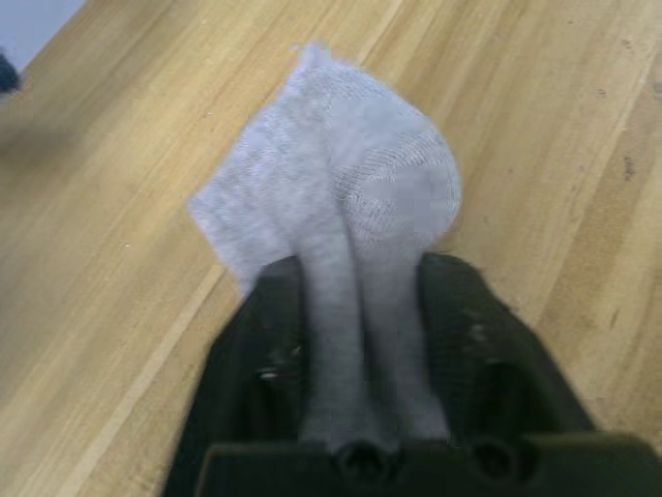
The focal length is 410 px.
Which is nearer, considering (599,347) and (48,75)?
(599,347)

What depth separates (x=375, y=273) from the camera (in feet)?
0.31

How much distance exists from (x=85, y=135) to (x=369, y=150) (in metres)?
0.10

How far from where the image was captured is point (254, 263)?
0.11m

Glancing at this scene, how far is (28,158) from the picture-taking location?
132 mm

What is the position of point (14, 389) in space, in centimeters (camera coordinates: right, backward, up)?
(-8.6, -10.9, -4.0)

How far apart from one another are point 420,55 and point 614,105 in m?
0.06

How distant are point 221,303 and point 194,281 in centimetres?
1.0

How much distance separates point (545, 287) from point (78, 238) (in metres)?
0.14

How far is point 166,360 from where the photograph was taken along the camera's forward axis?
0.355ft

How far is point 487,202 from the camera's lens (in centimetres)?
11.2

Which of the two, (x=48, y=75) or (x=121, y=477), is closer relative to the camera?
(x=121, y=477)

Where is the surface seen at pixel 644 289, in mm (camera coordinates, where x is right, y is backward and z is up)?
(82, -104, -12)

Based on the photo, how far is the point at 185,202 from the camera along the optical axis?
0.12 metres

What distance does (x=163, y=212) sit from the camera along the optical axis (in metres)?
0.12

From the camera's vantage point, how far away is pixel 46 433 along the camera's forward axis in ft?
0.34

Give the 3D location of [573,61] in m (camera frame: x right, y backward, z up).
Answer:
(0.078, -0.129, 0.058)

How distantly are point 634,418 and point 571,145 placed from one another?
0.07 metres

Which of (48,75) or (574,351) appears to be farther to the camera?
(48,75)

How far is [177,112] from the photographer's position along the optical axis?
133mm

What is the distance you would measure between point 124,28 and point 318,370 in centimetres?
13.9
